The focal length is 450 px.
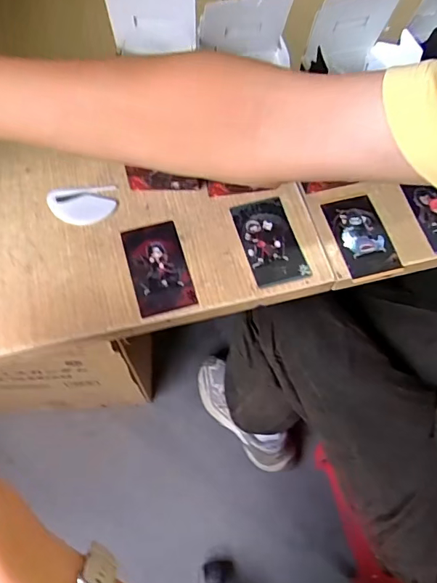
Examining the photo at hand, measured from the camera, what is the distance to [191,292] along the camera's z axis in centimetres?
45.1

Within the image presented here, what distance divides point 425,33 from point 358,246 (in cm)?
20.9

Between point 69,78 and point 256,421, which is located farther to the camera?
point 256,421

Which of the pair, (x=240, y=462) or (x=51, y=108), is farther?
(x=240, y=462)

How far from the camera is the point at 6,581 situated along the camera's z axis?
0.25 meters

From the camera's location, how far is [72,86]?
0.31 meters

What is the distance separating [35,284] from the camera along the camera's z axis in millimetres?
451

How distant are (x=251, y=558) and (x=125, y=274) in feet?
2.70

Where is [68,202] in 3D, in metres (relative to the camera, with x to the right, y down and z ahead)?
(-0.162, -0.097, 0.492)

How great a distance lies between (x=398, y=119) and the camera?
0.23 metres

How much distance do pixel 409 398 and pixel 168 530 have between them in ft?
2.35

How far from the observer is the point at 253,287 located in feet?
1.49

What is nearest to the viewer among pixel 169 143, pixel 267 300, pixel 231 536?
pixel 169 143

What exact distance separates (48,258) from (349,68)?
1.176 feet

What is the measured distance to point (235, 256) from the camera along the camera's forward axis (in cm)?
47.0

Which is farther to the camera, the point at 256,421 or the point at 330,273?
the point at 256,421

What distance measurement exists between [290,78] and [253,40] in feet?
0.52

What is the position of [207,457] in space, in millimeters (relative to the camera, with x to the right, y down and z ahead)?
(-25, 407, 1104)

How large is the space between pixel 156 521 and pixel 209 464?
172 mm

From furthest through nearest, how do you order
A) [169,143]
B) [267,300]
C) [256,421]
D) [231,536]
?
[231,536] → [256,421] → [267,300] → [169,143]

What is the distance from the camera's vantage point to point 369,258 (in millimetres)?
469

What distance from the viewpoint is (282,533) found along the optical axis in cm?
101.4

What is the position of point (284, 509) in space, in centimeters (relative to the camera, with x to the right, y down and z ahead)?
(15.2, 50.2, 103.8)
